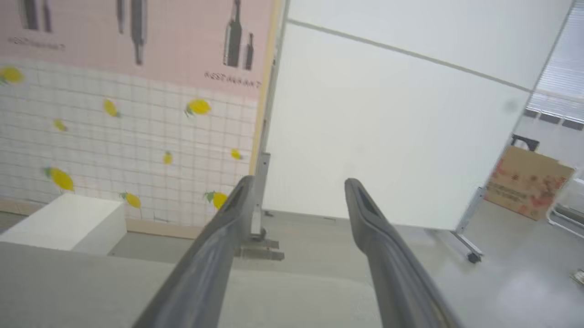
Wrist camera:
Prompt: Depth to the floor at <524, 273>, please. (in cm)
Response: About 114.3 cm.

Prompt: distance from point <472, 144> to the white box at <68, 218>? (in cm)
Response: Roughly 166.7 cm.

Prompt: Straight-line distance, the white partition at <387, 136> to the floor at <524, 273>? (in cm)
Response: Around 107.6 cm.

Prompt: What's the camera depth reading for the cardboard box at <524, 187>? (in cm)
Response: 181.2 cm, roughly.

